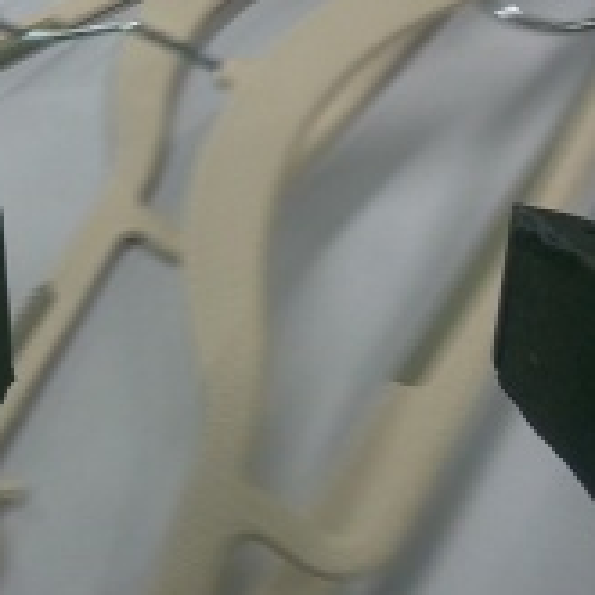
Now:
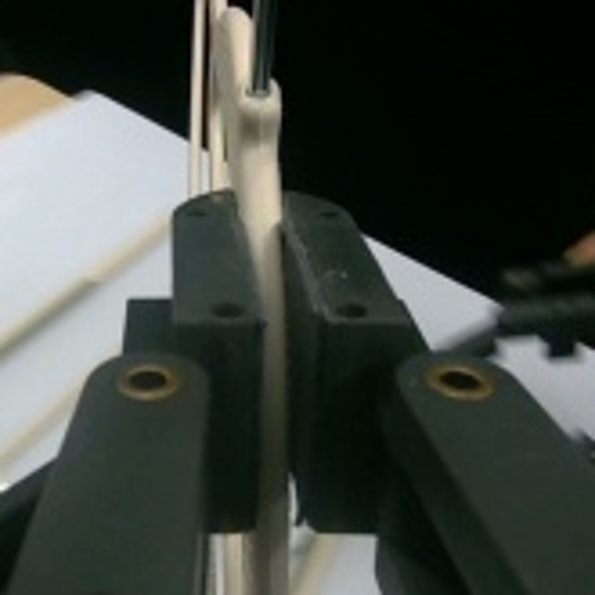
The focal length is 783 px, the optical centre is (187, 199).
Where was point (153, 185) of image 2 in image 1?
out of view
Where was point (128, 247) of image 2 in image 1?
out of view
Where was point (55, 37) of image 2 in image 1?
out of view
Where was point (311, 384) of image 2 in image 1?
on the gripper
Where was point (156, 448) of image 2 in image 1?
on the gripper
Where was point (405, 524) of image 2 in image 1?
on the gripper
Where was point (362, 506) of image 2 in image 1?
on the gripper
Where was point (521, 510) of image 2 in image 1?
on the gripper
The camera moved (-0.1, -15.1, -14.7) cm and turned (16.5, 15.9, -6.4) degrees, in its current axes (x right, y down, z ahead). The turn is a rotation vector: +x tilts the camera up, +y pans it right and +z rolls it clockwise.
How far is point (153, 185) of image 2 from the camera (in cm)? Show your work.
Match in image 1: out of view, so can't triangulate
Estimated depth ~ 62.3 cm
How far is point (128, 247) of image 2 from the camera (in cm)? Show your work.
Match in image 1: out of view, so can't triangulate
Estimated depth ~ 55.3 cm
